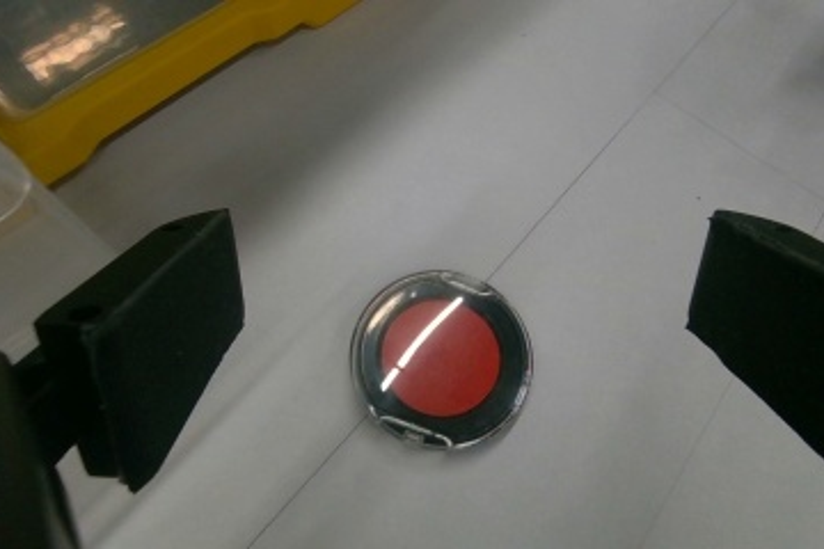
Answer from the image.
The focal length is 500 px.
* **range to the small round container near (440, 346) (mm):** 170
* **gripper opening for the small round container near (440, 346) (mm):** 60
